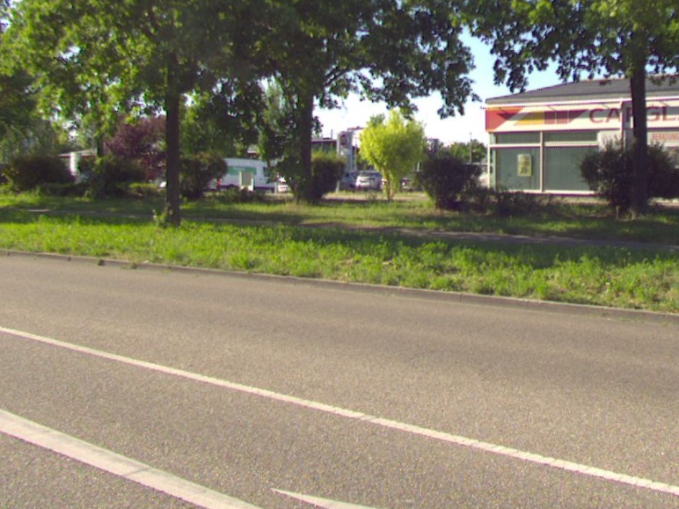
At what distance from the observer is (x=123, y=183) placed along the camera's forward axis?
39.4 m

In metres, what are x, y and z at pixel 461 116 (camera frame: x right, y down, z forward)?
(4.19, -4.60, 29.71)

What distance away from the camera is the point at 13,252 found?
19.0 m

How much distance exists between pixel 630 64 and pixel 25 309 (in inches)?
503

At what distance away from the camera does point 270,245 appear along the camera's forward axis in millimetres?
16781

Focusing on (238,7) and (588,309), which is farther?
(238,7)

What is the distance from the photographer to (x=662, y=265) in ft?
41.3

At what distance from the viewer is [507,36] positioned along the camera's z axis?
21361mm

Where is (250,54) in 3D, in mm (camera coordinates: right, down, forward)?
(-1740, -3808, 16940)

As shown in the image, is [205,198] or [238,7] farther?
[205,198]

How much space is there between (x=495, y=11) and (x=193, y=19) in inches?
308

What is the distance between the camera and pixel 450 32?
939 inches

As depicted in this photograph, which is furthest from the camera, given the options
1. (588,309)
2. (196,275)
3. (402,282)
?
(196,275)

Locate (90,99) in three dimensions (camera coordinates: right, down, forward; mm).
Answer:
(-6362, -3884, 22598)

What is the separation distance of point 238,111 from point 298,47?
1.87m

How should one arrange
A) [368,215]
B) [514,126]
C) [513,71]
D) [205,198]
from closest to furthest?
[513,71], [368,215], [205,198], [514,126]

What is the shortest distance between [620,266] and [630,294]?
5.35ft

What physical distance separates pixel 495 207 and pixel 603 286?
1340 cm

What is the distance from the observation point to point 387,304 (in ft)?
38.1

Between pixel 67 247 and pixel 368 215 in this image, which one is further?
pixel 368 215

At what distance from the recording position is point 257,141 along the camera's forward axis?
714 inches

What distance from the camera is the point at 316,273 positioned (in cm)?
1387

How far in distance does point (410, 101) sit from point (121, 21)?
10.6 meters
